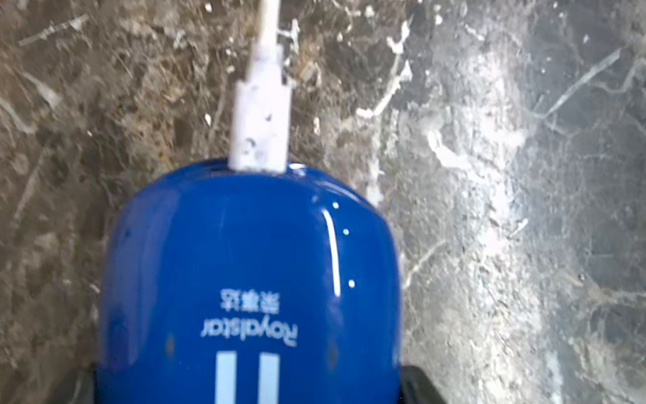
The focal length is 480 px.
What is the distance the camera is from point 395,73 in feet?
0.70

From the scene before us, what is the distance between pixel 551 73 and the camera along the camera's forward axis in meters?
0.22

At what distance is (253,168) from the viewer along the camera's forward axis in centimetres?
8.4

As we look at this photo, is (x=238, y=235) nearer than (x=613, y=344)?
Yes

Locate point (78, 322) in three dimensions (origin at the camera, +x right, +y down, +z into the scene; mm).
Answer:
(-101, 46, 190)

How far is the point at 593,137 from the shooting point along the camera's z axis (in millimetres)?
219

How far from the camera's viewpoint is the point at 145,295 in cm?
7.8

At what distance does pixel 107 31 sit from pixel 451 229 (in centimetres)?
17.2

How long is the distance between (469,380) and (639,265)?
0.260 ft

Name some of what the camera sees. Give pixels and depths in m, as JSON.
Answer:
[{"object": "electric shaver", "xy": [247, 255], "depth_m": 0.077}]

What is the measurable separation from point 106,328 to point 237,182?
1.35 inches

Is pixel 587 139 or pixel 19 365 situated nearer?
pixel 19 365

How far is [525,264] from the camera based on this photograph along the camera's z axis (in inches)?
8.29

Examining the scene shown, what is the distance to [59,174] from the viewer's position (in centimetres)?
19.4

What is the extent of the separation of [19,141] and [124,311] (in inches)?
6.26

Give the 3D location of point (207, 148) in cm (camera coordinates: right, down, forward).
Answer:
(-5.1, -2.2, 20.2)

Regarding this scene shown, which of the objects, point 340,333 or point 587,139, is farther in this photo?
point 587,139

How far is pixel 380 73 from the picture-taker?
0.699 feet
